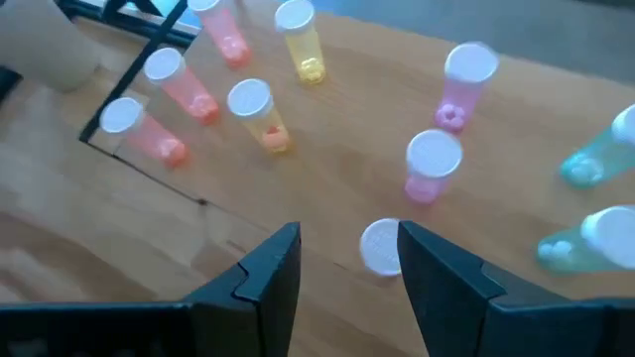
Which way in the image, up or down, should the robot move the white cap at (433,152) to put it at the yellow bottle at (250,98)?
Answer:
Up.
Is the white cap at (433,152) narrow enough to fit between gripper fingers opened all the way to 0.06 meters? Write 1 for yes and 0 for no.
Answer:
1
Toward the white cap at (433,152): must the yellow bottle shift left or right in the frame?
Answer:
Right.
